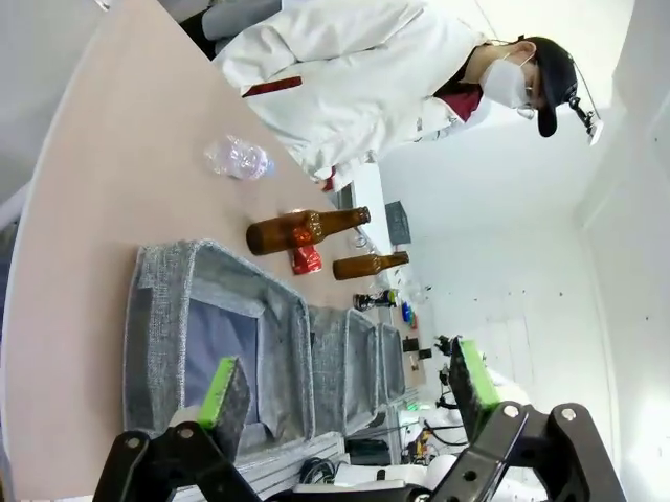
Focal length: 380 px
The camera is separated from the surface at column 562, row 388 by 282 centimetres.
Seen from the camera, the surface at column 206, row 329 lies at a depth of 44 centimetres.
The depth of the surface at column 638, row 122 is 187 centimetres.
Looking through the camera, the surface at column 183, row 326 is about 29 centimetres away.
Measured in 3D, the distance from the surface at column 562, row 388 to the surface at column 183, row 326 is 350 centimetres.
The Euclidean distance from the surface at column 140, row 98 to the surface at column 638, row 122 measures 282 centimetres.
The real-world distance between the surface at column 330, row 116 and the surface at column 206, row 329 is approximately 61 centimetres.
The surface at column 330, row 116 lies at roughly 85 centimetres from the camera.
